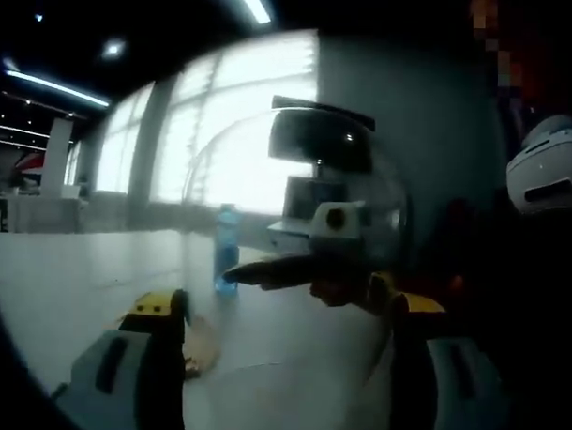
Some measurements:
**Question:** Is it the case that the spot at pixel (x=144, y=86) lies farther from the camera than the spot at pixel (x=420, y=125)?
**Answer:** yes

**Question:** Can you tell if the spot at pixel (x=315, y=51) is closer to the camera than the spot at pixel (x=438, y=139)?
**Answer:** no

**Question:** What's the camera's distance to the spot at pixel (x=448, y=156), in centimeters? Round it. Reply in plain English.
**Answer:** Around 94 centimetres.

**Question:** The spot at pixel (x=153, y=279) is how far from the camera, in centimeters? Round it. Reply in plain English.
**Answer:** Its depth is about 42 centimetres.

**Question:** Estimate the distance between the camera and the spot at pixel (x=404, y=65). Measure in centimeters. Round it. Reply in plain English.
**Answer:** Somewhere near 104 centimetres.

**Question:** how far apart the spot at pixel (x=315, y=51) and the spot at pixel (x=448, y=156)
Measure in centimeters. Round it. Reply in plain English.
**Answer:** Around 146 centimetres.

